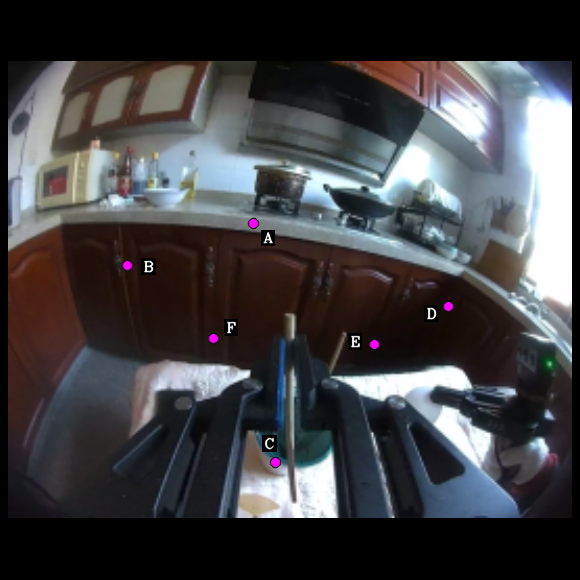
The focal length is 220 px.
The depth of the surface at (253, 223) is sixty-six centimetres.
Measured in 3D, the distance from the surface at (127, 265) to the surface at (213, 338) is forty-seven centimetres.
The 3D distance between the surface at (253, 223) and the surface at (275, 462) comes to sixty-three centimetres.
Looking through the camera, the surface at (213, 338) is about eighty-six centimetres away.
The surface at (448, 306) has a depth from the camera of ninety-seven centimetres.
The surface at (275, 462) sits twenty-one centimetres from the camera.
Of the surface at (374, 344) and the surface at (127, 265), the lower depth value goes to the surface at (127, 265).
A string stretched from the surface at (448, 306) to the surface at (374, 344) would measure forty-nine centimetres.
